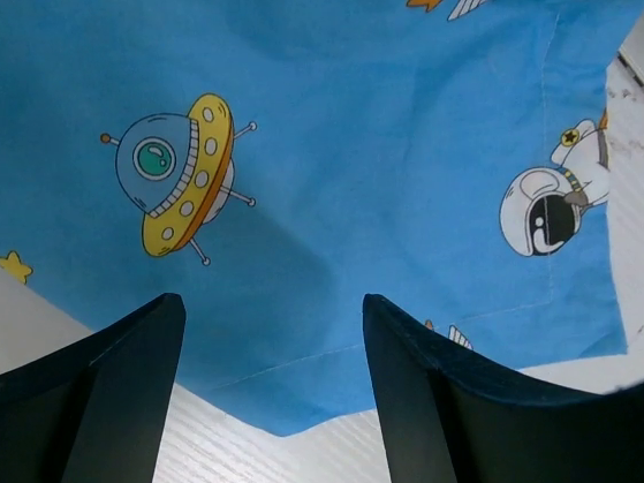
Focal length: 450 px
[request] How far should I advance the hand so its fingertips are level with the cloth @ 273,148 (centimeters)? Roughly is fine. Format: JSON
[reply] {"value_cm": 5}
